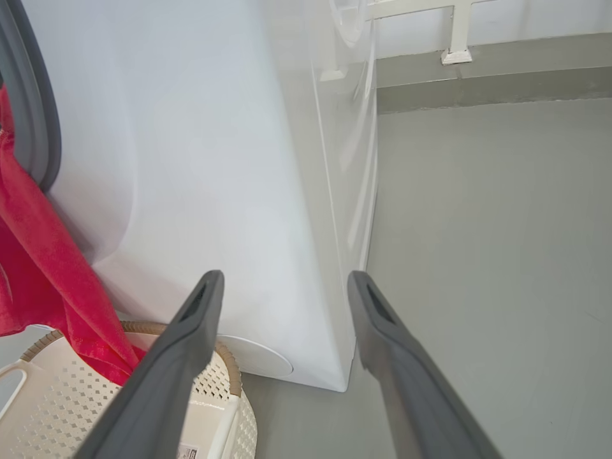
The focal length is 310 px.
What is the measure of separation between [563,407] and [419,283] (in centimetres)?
22.6

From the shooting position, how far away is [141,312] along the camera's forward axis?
1.094 feet

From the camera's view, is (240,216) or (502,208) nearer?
(240,216)

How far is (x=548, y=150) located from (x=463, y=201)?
25.0 cm

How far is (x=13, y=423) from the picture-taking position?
304mm

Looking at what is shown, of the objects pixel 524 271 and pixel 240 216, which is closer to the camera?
pixel 240 216

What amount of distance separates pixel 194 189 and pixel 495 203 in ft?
1.980

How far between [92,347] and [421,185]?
25.34 inches

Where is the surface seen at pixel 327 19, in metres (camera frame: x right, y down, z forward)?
(0.013, -0.131, 0.205)

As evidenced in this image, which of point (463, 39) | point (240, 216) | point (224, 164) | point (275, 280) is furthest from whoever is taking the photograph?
point (463, 39)

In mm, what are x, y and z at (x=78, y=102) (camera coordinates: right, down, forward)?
(-137, -77, 178)

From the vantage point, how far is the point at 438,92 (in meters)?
0.892

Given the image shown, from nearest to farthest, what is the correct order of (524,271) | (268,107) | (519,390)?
1. (268,107)
2. (519,390)
3. (524,271)

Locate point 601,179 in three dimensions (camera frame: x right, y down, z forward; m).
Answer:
(0.552, -0.094, 0.618)

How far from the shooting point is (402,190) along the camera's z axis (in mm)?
682

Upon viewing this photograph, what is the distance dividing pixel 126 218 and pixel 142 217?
2.8 cm

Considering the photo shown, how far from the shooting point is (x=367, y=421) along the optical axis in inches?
14.58

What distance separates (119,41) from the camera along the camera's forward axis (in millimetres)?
132

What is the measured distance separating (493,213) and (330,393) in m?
0.440

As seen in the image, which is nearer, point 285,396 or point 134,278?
point 134,278

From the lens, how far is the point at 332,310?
259 mm

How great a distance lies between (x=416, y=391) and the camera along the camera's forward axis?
0.065 metres

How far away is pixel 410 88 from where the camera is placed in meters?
0.902
